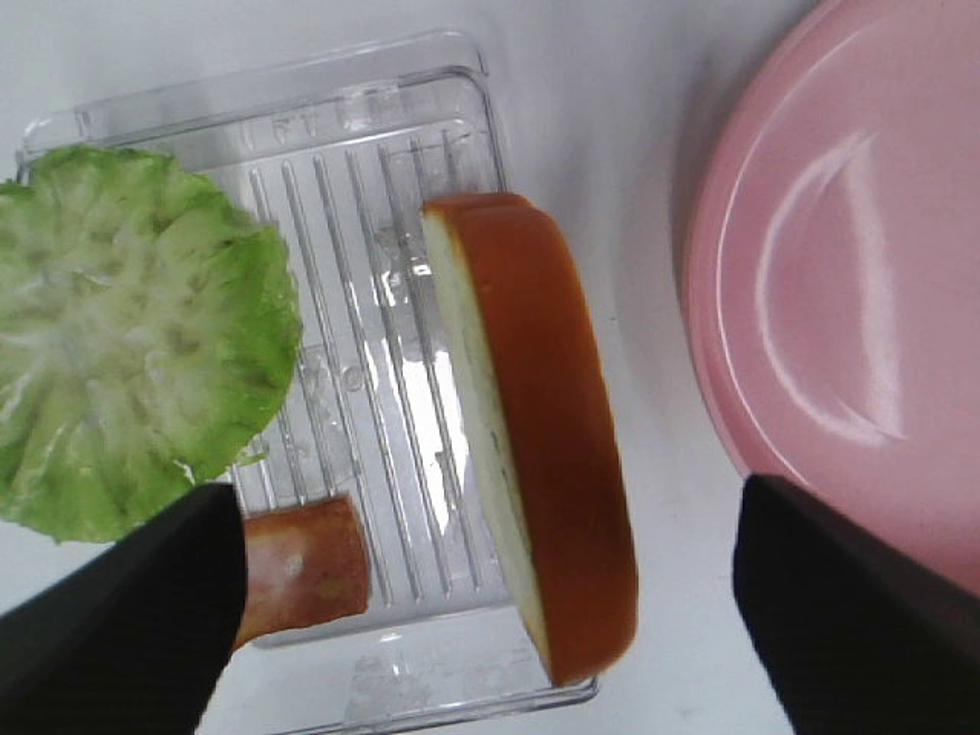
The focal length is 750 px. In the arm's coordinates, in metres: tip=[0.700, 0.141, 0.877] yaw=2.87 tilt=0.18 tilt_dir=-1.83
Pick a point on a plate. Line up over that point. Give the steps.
Plate: at (832, 264)
Spot straight below the gripper: (480, 350)
Offset right in the picture ~ 0.115 m
Offset up in the picture ~ 0.034 m
Picture right, in the arm's axes = (cos(yaw), sin(yaw)) = (cos(2.87), sin(2.87)) = (-0.963, 0.268)
Picture up, in the arm's axes = (-sin(yaw), cos(yaw)) = (-0.268, -0.963)
Move = offset right * picture right + offset up * picture up = 0.115 * (-0.963, 0.268) + 0.034 * (-0.268, -0.963) = (-0.120, -0.002) m
Goal = tip + move = (0.700, 0.141) + (-0.120, -0.002) = (0.580, 0.139) m
Length of the move = sqrt((-0.120)**2 + (-0.002)**2) = 0.120 m
Already lined up (within 0.02 m)? 0.120 >= 0.02, so no
